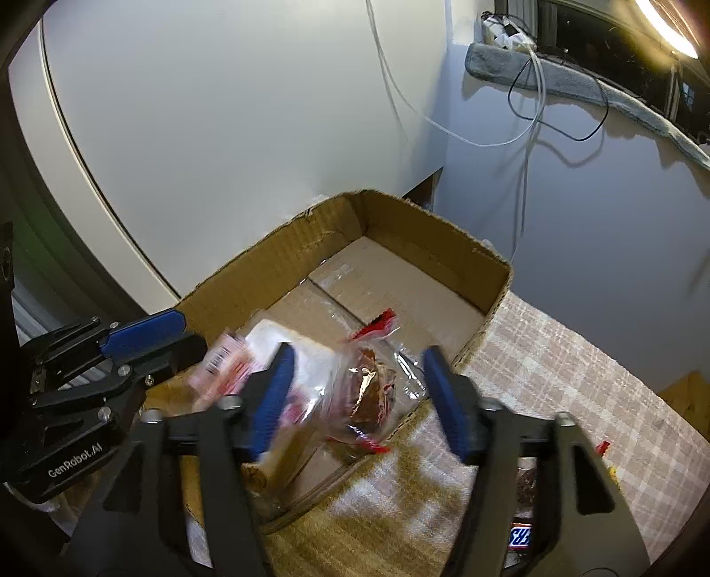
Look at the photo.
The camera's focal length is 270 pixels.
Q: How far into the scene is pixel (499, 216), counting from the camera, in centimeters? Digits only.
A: 59.0
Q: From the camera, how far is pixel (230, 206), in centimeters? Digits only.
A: 28.1
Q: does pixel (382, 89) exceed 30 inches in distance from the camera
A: no
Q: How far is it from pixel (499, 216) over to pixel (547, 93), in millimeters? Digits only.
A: 330
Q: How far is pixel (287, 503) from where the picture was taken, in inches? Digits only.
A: 5.4
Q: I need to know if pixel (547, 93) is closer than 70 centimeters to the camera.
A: yes
